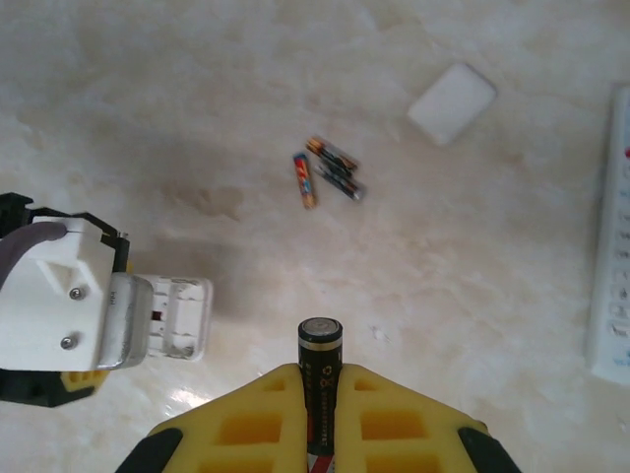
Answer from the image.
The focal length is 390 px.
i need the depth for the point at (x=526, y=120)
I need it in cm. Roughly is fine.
Depth: 27 cm.
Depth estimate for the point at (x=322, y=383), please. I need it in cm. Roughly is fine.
Somewhere near 8 cm.
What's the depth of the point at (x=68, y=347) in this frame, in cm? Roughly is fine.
Estimated at 16 cm.
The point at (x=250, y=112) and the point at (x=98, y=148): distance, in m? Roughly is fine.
roughly 0.15 m
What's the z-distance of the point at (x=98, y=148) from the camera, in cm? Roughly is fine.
Looks like 35 cm.
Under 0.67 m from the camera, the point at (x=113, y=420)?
Yes
